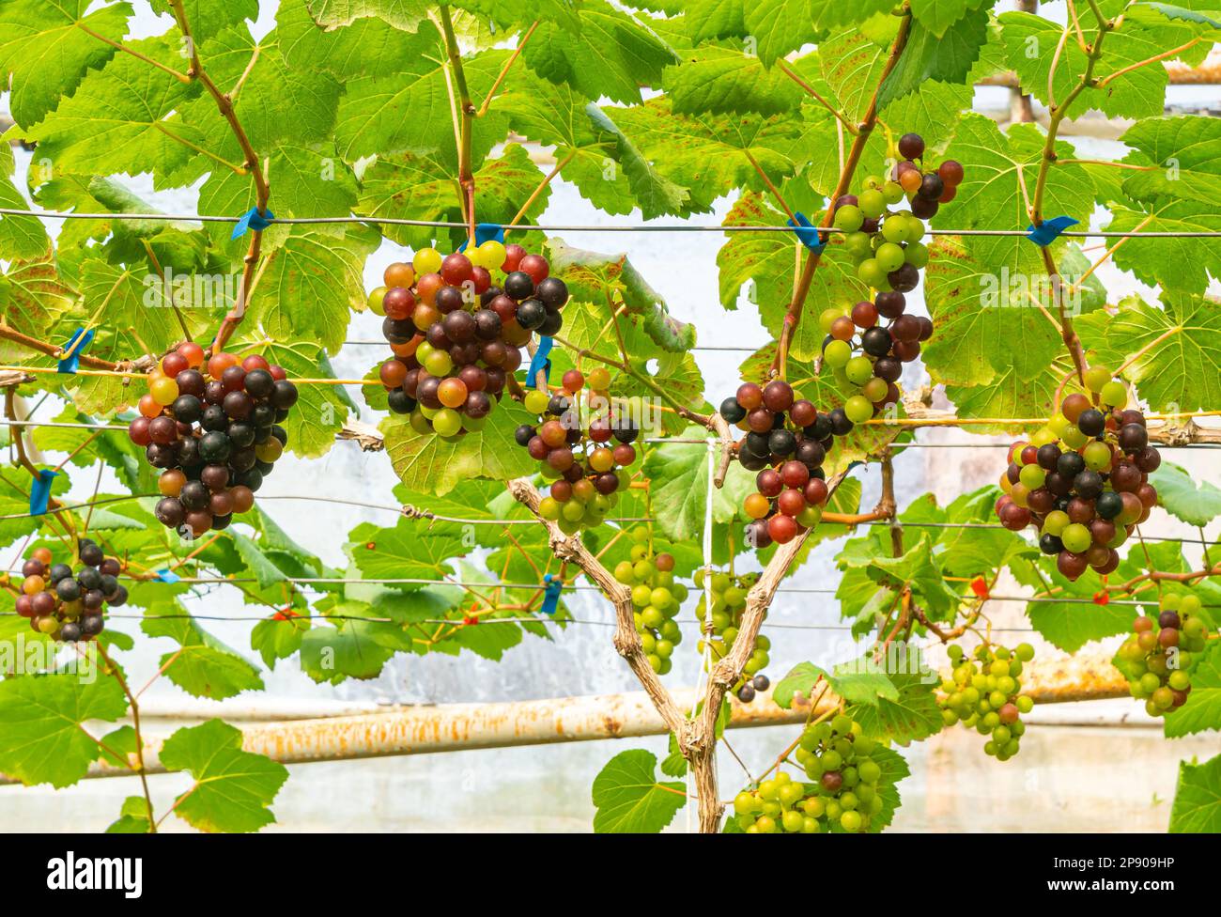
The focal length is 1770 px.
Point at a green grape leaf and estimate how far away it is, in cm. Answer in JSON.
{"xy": [121, 118], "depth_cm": 148.4}
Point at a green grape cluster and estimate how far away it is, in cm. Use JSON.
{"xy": [826, 790], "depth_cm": 180.4}
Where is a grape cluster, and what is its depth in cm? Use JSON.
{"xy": [884, 273], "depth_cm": 132.4}
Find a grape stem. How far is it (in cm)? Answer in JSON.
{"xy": [838, 194], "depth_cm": 134.9}
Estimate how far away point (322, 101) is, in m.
1.445
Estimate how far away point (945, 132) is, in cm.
149.0
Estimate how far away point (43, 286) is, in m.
1.698
